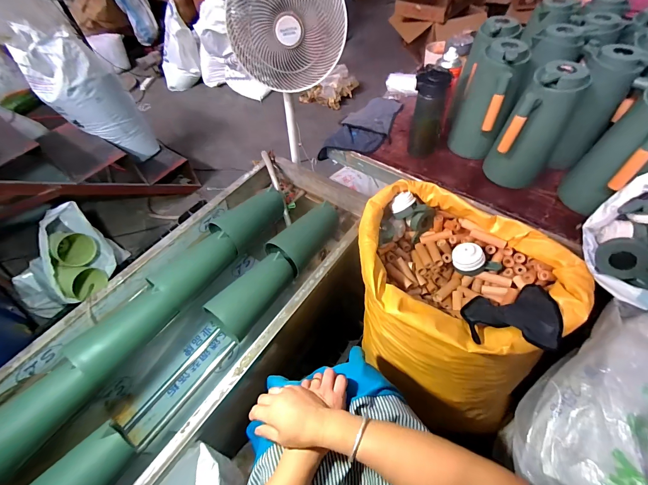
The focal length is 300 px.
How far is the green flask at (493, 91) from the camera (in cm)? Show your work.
Endpoints: (510, 38), (467, 158)
Actual size: about 31.6 cm
Apparent size = sqrt((510 - 467)^2 + (158 - 38)^2) = 127 px
Distance from the camera = focal length * actual size / apparent size = 300 * 31.6 / 127 = 74.6 cm
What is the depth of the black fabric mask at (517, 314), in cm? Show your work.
Endpoints: (460, 311), (563, 320)
Actual size: about 20.5 cm
Apparent size = sqrt((563 - 460)^2 + (320 - 311)^2) = 103 px
Distance from the camera = focal length * actual size / apparent size = 300 * 20.5 / 103 = 59.7 cm
